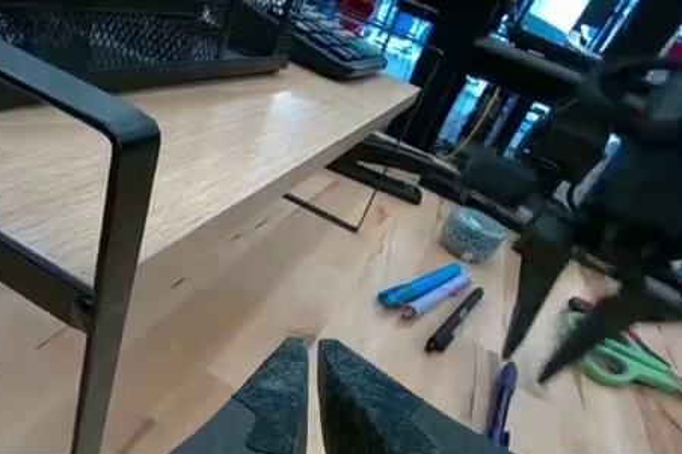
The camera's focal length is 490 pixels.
Can you say whether the blue marker seen at x=421, y=284 must move left to come in line with the gripper, which is not moving?
Answer: yes
Does the dark pen seen at x=453, y=319 have to move left or right to be centred horizontally in the picture?
Answer: left
